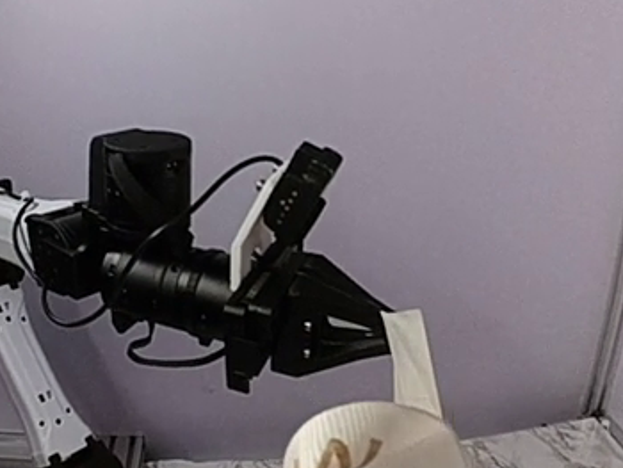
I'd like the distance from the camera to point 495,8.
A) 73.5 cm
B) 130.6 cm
A)
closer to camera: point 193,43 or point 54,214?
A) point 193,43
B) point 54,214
B)
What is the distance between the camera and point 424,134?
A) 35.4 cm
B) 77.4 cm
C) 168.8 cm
B)
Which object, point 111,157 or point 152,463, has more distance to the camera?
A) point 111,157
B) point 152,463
B)
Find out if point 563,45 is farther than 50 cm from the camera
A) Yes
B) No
A)
